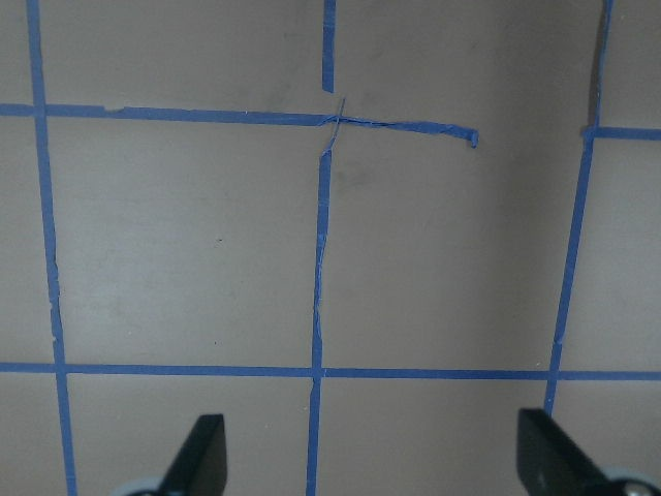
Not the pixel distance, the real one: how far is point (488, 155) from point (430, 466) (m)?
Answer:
about 0.322 meters
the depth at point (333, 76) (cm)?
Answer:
about 41.0 centimeters
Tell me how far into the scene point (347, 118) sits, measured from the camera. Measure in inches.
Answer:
about 16.4 inches
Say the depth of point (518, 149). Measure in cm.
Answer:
about 43.1 centimeters
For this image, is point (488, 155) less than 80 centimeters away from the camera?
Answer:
yes
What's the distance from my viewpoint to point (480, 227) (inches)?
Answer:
about 17.5 inches
